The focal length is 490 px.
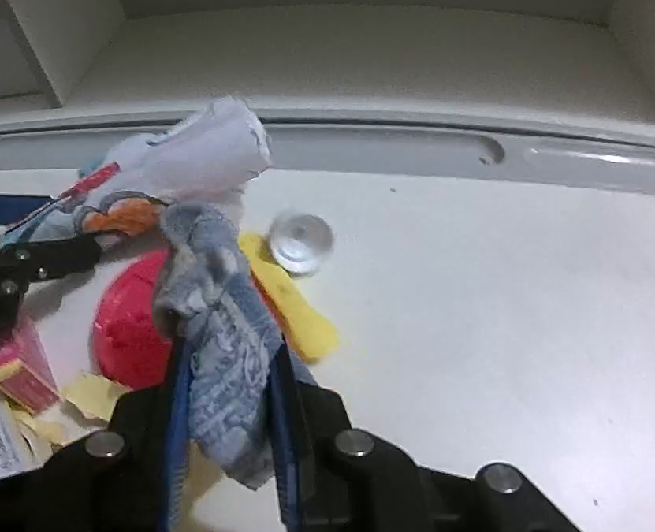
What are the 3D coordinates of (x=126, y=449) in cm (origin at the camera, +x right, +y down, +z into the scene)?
(-3.2, 3.1, 7.1)

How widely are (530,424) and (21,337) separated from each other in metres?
0.23

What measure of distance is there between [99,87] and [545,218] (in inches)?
13.14

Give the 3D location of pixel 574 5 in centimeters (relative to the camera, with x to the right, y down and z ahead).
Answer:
(23.6, -22.3, 35.0)

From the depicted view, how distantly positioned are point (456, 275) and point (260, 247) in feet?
0.33

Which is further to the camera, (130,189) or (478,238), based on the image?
(478,238)

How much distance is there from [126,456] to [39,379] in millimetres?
140

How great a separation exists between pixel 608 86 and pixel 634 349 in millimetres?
215

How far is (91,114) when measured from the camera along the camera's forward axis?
0.32m

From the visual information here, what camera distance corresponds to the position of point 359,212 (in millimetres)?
255

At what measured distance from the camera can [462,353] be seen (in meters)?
0.21

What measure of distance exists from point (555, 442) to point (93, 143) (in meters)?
0.33

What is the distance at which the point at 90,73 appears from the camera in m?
0.35

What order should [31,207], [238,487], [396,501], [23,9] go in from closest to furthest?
1. [396,501]
2. [238,487]
3. [31,207]
4. [23,9]

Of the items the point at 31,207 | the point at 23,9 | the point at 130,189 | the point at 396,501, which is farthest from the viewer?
the point at 23,9

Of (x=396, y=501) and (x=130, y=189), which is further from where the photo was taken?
(x=130, y=189)

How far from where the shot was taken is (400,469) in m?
0.08

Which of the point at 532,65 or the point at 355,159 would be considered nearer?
the point at 355,159

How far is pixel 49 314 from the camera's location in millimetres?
226

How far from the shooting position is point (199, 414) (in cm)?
9.4

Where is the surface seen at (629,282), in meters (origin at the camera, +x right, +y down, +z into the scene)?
(0.163, 0.011, 0.222)

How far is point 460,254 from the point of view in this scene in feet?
0.78

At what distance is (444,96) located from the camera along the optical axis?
11.93 inches
